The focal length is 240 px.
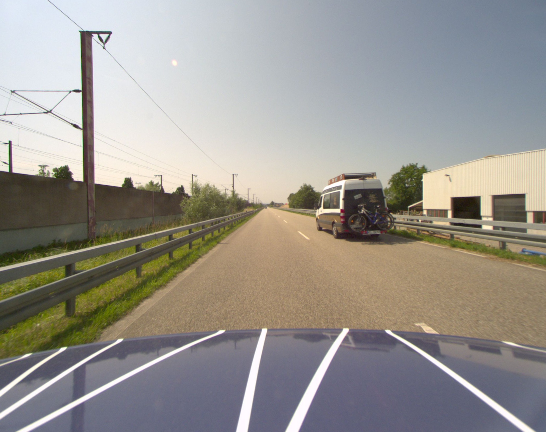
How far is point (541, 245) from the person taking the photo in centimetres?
606

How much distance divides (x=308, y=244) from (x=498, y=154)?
3241 centimetres

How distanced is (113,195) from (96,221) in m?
2.23

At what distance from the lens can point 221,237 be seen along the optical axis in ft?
40.6

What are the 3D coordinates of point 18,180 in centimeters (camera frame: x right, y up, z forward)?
(-1015, 141, 921)

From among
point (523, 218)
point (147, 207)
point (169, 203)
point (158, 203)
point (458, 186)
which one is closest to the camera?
point (147, 207)

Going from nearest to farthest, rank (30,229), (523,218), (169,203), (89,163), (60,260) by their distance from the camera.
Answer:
(60,260) → (30,229) → (89,163) → (169,203) → (523,218)

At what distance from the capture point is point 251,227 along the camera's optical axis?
19543 millimetres

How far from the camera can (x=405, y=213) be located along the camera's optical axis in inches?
299

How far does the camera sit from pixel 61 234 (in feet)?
36.9

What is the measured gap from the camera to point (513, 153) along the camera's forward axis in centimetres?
2713

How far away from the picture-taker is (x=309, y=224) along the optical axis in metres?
19.7

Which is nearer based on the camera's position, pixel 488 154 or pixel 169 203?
pixel 169 203

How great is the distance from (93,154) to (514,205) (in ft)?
140

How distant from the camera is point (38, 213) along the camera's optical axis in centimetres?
1007

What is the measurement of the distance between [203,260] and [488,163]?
121 ft

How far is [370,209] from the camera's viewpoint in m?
8.18

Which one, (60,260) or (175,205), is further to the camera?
(175,205)

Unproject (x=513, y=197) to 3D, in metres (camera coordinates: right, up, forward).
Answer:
(26.61, 2.10, 27.60)

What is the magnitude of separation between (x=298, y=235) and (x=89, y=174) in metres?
12.0

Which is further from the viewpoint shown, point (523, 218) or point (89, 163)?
point (523, 218)

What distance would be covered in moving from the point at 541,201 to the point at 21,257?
39931 millimetres

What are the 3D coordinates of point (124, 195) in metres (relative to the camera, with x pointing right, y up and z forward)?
(-10.33, 1.41, 16.29)
